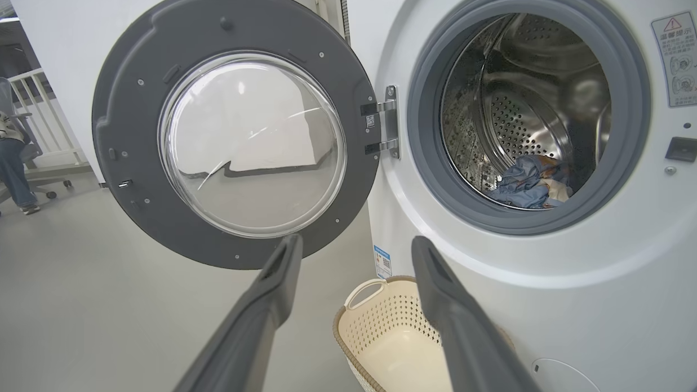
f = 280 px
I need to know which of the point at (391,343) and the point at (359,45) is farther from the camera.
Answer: the point at (391,343)
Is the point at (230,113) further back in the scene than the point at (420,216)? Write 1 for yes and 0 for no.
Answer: 0
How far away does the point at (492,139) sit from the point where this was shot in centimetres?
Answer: approx. 62.6 centimeters
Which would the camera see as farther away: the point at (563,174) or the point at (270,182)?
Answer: the point at (563,174)
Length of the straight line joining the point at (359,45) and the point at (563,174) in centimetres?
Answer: approx. 45.4 centimeters
